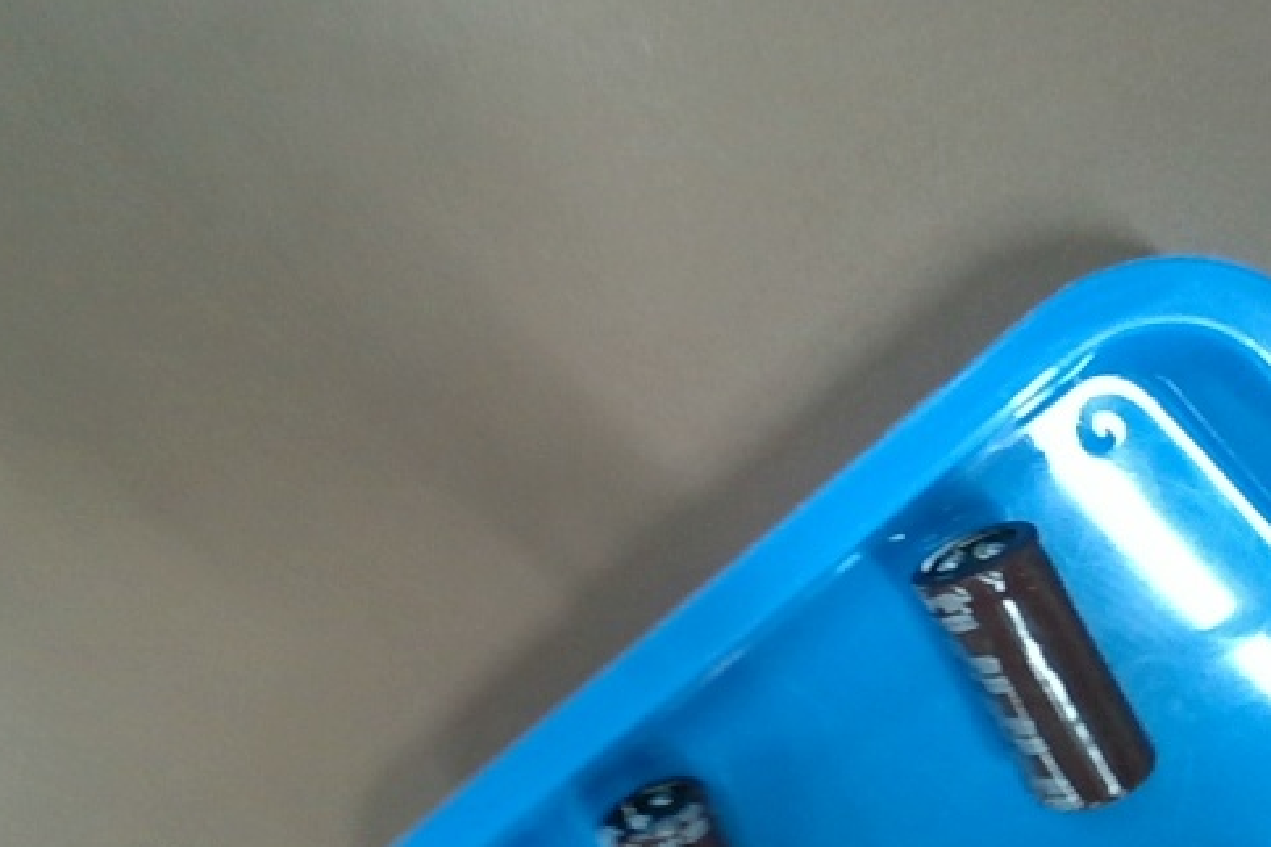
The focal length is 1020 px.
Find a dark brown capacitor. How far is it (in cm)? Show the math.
Pixel: (990, 587)
Endpoints: (964, 538), (1105, 800)
Span in pixels = sqrt((1105 - 964)^2 + (800 - 538)^2) = 298 px
Real span: about 6.5 cm
Distance = focal length * real span / span in pixels = 1020 * 6.5 / 298 = 22.2 cm
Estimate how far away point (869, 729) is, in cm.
25.8
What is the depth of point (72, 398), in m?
0.279
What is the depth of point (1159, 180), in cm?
22.3
